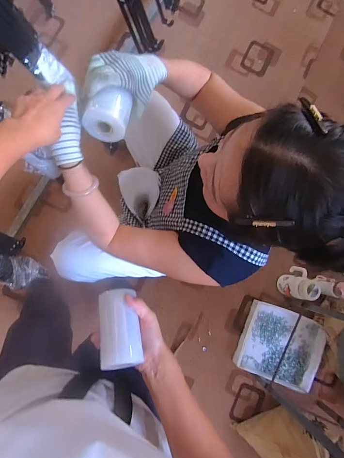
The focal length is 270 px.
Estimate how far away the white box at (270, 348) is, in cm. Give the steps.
Edge pixels: (241, 332), (321, 361)
Physical size: about 40.6 cm
Size in the image = sqrt((321 - 241)^2 + (361 - 332)^2) = 85 px
Depth = focal length * physical size / size in the image = 270 * 40.6 / 85 = 129.0 cm
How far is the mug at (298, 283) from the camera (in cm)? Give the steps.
Edge pixels: (276, 286), (320, 287)
Physical size: about 21.1 cm
Size in the image = sqrt((320 - 276)^2 + (287 - 286)^2) = 44 px
Depth = focal length * physical size / size in the image = 270 * 21.1 / 44 = 129.5 cm
